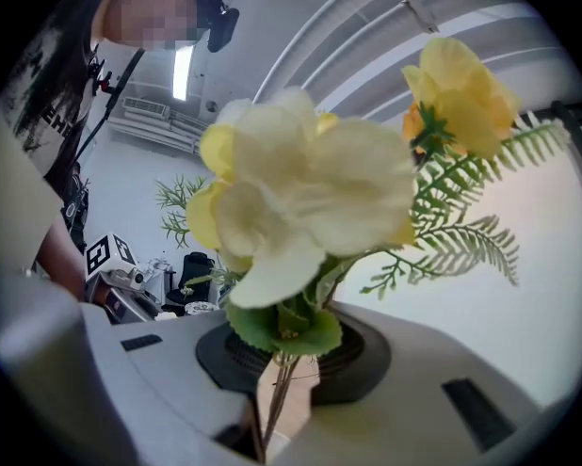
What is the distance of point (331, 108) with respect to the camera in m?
0.68

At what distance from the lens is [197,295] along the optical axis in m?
1.79

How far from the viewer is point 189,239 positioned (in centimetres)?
210.2

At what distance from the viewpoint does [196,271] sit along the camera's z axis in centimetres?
206.9

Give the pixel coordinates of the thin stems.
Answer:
(278,389)
